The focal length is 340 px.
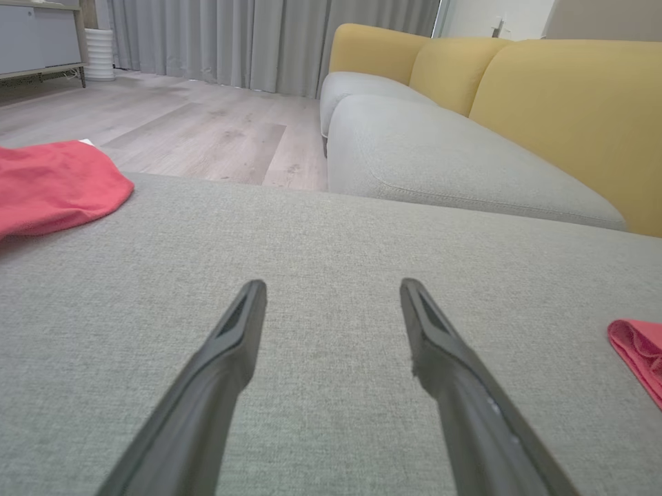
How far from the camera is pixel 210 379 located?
2.69 inches

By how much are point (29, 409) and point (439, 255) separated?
0.282 m

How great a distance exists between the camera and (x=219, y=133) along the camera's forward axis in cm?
185.2

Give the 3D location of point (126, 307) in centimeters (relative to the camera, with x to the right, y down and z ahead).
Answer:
(-12.1, 3.5, 19.6)

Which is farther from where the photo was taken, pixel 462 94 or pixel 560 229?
pixel 462 94

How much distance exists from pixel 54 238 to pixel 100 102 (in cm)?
236.5

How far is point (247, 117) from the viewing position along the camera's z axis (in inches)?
90.56

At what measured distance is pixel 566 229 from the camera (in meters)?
0.416

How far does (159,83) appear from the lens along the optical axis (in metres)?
2.865

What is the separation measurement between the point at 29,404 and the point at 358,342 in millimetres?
161

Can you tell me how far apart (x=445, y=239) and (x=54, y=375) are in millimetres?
304

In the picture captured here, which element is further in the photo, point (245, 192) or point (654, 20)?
point (654, 20)

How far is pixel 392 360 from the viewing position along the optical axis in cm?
18.8

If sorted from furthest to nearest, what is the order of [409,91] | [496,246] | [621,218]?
[409,91], [621,218], [496,246]

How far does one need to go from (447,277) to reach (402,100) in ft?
3.942

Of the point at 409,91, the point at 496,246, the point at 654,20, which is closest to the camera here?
the point at 496,246

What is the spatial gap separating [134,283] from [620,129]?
997 millimetres

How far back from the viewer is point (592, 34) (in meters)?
1.283

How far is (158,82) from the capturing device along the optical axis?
2909 mm

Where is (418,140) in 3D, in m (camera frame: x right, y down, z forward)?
(0.200, -0.245, 0.779)

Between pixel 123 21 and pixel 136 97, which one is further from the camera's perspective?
pixel 123 21

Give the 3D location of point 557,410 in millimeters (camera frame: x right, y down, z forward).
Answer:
(122, 88, 174)

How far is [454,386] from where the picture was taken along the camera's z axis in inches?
2.79
